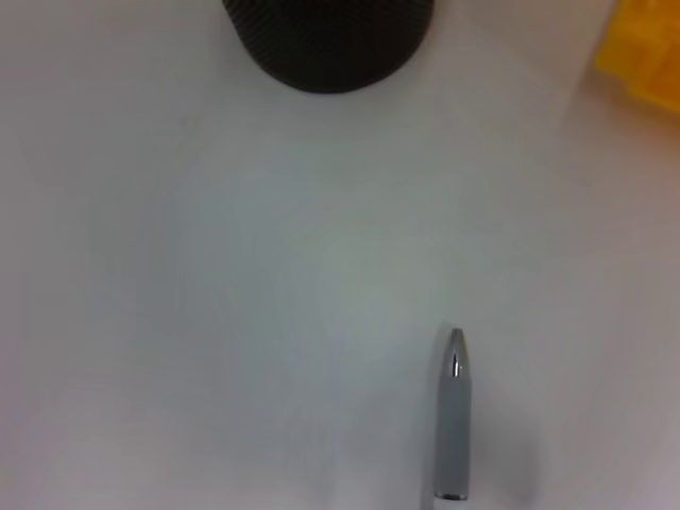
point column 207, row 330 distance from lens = 23.4 cm.
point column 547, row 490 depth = 21.6 cm.
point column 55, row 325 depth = 23.9 cm.
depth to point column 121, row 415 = 23.1 cm.
